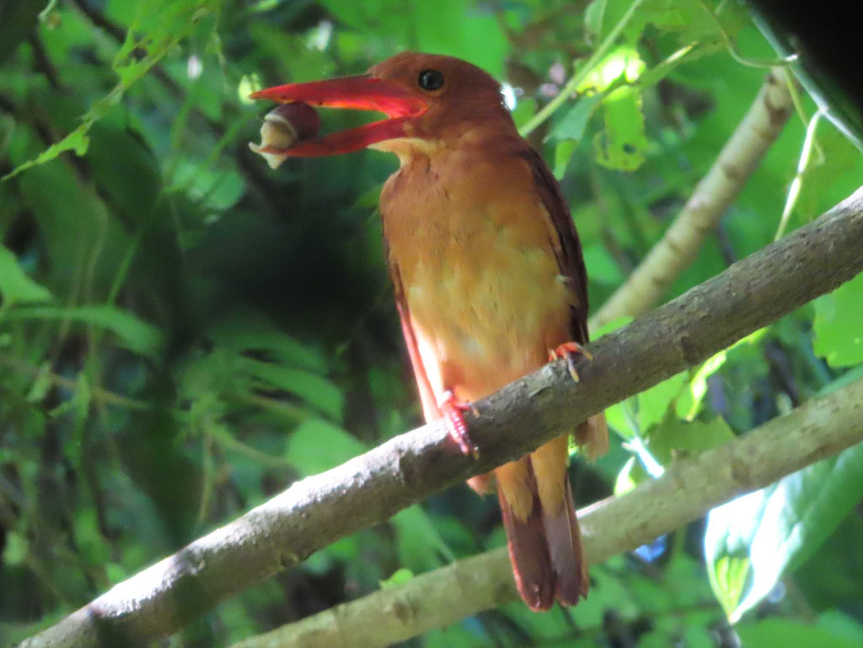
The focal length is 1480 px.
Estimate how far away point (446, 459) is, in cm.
44.6
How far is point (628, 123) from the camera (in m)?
0.556
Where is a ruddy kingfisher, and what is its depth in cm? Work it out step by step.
Position in the image: (475, 276)
Edge pixels: (402, 56), (579, 596)
Span in the image = √((579 − 402)² + (596 − 56)²) = 568 px
Physical span ≈ 21.7 cm
Distance = focal length × physical span ÷ span in the image = 1480 × 21.7 ÷ 568 = 56.5 cm
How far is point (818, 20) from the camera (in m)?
0.268
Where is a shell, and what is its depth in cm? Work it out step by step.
Position in the image: (285, 130)
Edge pixels: (257, 153), (313, 108)
Span in the image = √((313 − 257)² + (153 − 108)²) = 72 px
Physical span ≈ 2.3 cm
Distance = focal length × physical span ÷ span in the image = 1480 × 2.3 ÷ 72 = 47.3 cm
